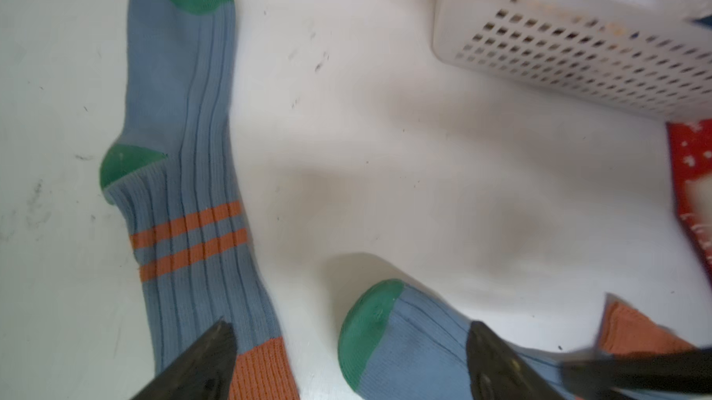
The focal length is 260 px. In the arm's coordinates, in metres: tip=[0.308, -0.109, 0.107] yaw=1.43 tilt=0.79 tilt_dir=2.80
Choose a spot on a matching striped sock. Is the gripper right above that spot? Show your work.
Matching striped sock: pixel (167, 168)
Going straight down, the gripper lands at: (323, 304)
Offset right in the image ~ -0.109 m
Offset up in the image ~ 0.084 m
Image right, in the arm's axes = (cos(yaw), sin(yaw)) = (cos(1.43), sin(1.43)) = (0.140, 0.990)
Image up, in the arm's axes = (-sin(yaw), cos(yaw)) = (-0.990, 0.140)
Move = offset right * image right + offset up * image up = -0.109 * (0.140, 0.990) + 0.084 * (-0.990, 0.140) = (-0.098, -0.096) m
New position = tip + move = (0.308, -0.109) + (-0.098, -0.096) = (0.210, -0.205) m
Distance to move = sqrt((-0.098)**2 + (-0.096)**2) = 0.137 m
Lined up (within 0.02 m)? 0.137 >= 0.02, so no
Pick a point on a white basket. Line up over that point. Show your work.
White basket: pixel (521, 27)
Going straight down, the gripper lands at: (323, 304)
Offset right in the image ~ 0.122 m
Offset up in the image ~ 0.170 m
Image right, in the arm's axes = (cos(yaw), sin(yaw)) = (cos(1.43), sin(1.43)) = (0.140, 0.990)
Image up, in the arm's axes = (-sin(yaw), cos(yaw)) = (-0.990, 0.140)
Move = offset right * image right + offset up * image up = 0.122 * (0.140, 0.990) + 0.170 * (-0.990, 0.140) = (-0.151, 0.145) m
New position = tip + move = (0.308, -0.109) + (-0.151, 0.145) = (0.157, 0.036) m
Distance to move = sqrt((-0.151)**2 + 0.145**2) = 0.209 m
Already lined up (within 0.02 m)? 0.209 >= 0.02, so no
